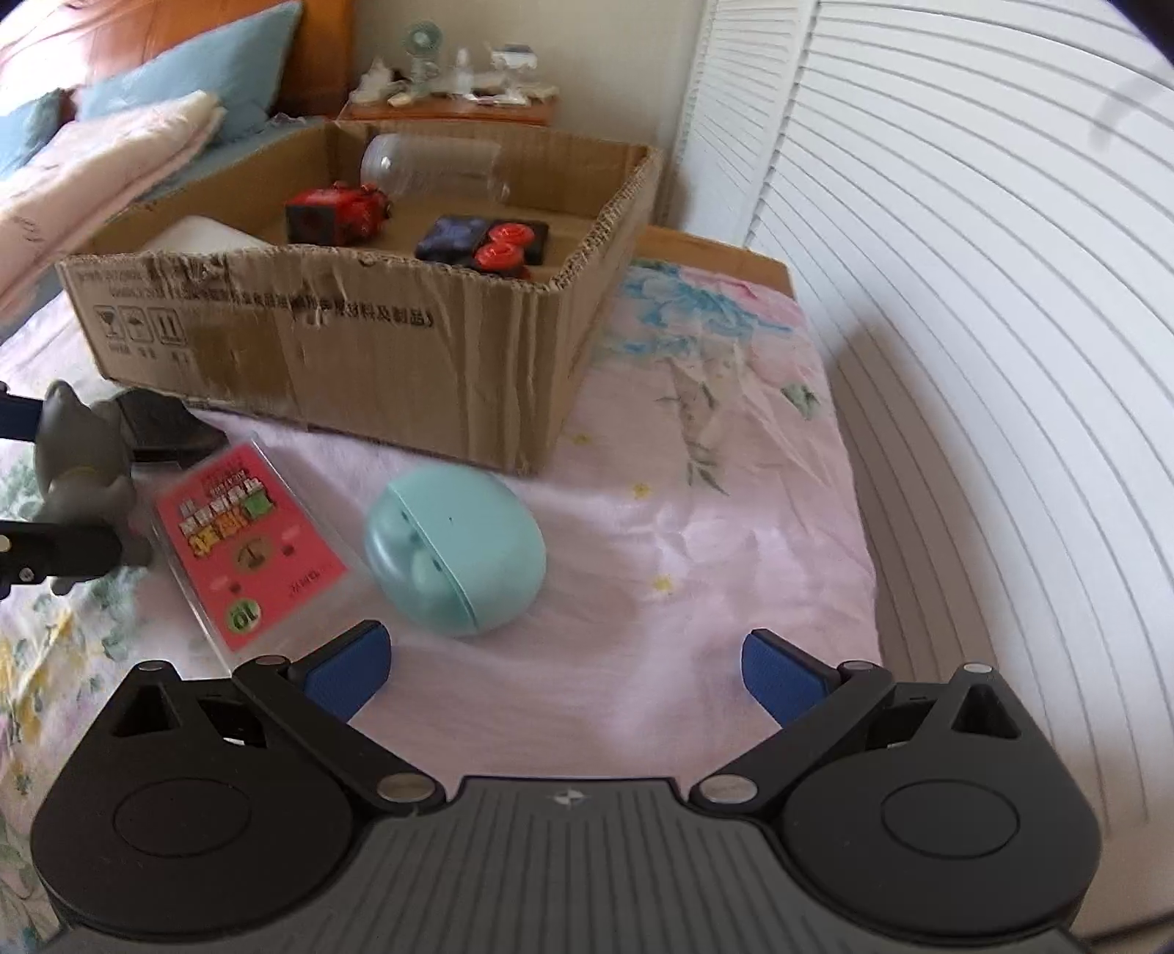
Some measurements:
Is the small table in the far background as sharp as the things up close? No, the small table and the items on it look softer and less detailed.
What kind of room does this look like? It looks like a bedroom, with pillows and a wooden headboard in the background.
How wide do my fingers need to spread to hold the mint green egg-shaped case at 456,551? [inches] 2.0
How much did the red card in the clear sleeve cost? The photo can't tell us what the red card cost.
